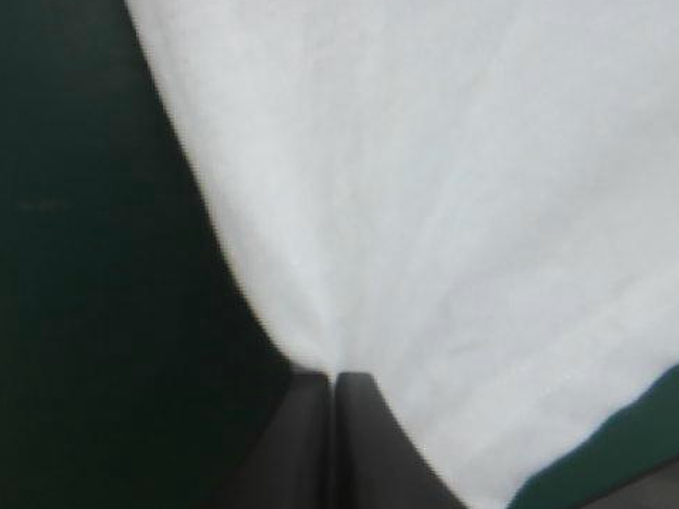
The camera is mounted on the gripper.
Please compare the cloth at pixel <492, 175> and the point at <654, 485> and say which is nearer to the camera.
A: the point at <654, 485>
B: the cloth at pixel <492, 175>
B
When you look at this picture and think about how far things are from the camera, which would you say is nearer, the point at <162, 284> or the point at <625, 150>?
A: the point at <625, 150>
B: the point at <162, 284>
B
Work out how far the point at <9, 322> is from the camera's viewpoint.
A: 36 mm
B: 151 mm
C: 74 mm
B
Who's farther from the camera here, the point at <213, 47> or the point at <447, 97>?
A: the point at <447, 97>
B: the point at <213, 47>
A
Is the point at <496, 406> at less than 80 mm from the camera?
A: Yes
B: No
B
